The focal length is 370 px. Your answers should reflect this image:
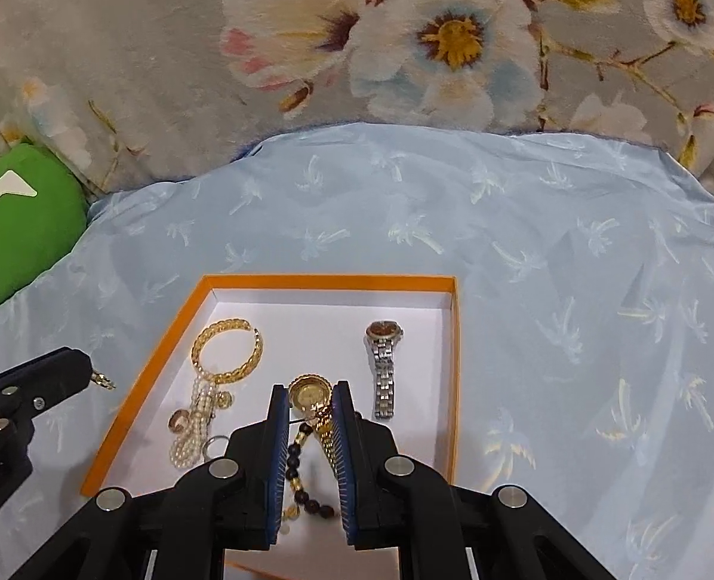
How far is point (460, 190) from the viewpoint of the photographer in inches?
13.36

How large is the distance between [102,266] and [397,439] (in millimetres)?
396

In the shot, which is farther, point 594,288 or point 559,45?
point 559,45

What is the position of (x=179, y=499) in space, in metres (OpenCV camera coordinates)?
(-0.036, 0.043, 0.061)

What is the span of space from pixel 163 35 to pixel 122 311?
0.329 meters

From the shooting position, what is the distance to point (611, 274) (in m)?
0.254

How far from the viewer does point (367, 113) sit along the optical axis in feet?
1.352

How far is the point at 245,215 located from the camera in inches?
15.43

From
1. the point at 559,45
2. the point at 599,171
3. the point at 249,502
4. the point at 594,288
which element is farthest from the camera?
the point at 599,171

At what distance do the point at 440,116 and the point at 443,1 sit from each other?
0.143 metres

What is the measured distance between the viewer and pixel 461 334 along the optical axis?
254mm

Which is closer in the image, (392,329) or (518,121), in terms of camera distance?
(392,329)

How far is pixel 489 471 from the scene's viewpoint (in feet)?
0.592

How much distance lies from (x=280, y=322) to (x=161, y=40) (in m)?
0.369

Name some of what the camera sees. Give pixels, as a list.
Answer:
- small gold link [104, 380]

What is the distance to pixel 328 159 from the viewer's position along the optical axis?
388 millimetres

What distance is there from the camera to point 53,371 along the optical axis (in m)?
0.110

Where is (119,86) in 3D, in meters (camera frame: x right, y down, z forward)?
(-0.306, -0.280, 0.364)
